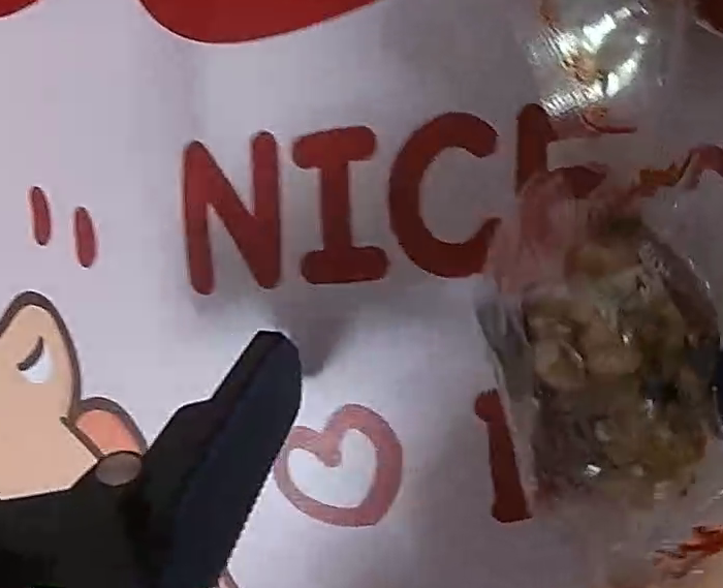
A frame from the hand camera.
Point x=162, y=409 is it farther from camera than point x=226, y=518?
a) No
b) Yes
b
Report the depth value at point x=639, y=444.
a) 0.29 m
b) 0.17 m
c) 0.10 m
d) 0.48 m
c
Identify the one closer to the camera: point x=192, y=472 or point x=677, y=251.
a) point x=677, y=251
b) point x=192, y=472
b
